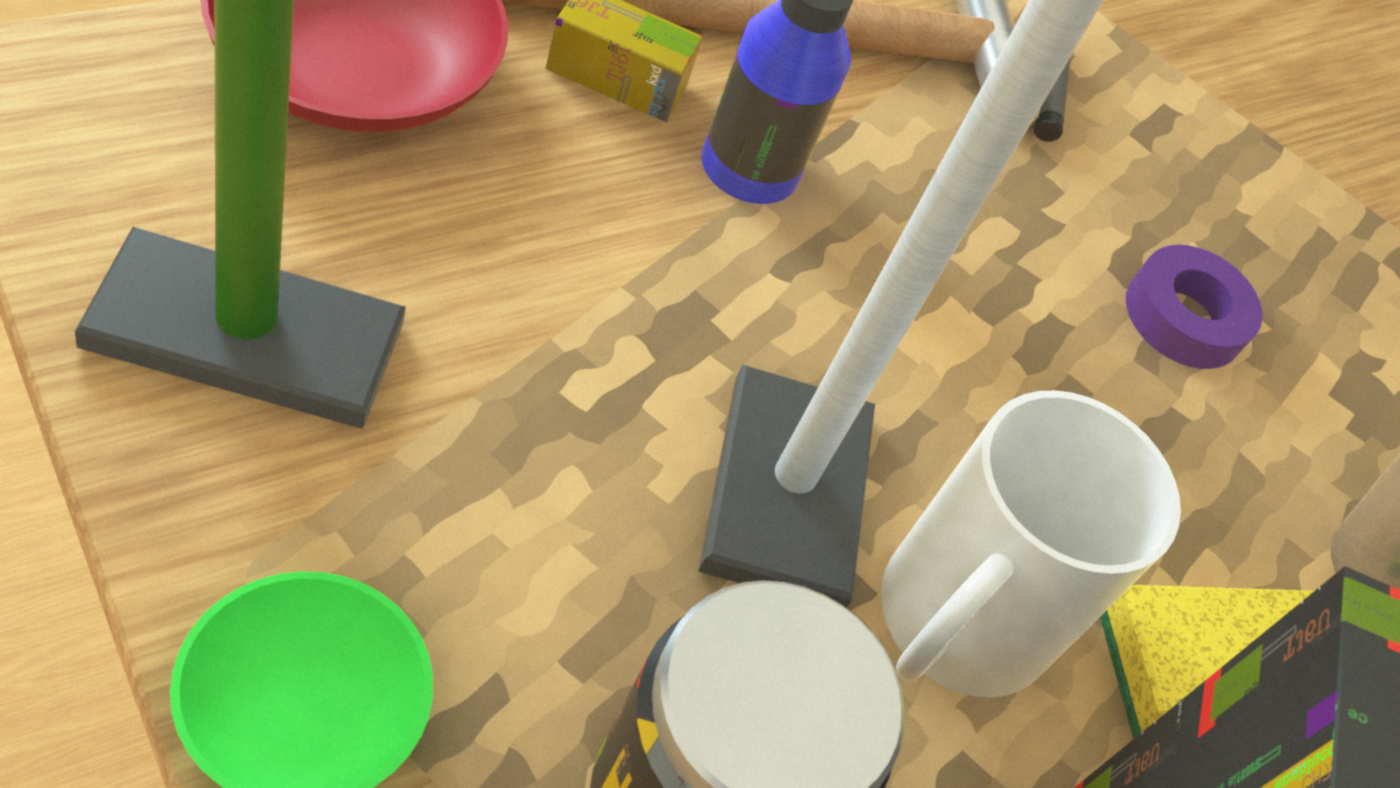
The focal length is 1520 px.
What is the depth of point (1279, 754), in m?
0.439
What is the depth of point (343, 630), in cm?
55.2
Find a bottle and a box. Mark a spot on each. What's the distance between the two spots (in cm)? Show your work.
Bottle: pixel (777, 99), depth ≈ 68.5 cm
Box: pixel (624, 54), depth ≈ 73.2 cm
Difference in the image plane ≈ 7.8 cm
Depth difference = 73.2 - 68.5 = 4.7 cm
Straight-line distance = √(difference in the image plane² + depth difference²) = √(7.8² + 4.7²) = 9.1 cm
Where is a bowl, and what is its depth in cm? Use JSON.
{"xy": [388, 59], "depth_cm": 72.7}
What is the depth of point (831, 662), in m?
0.483
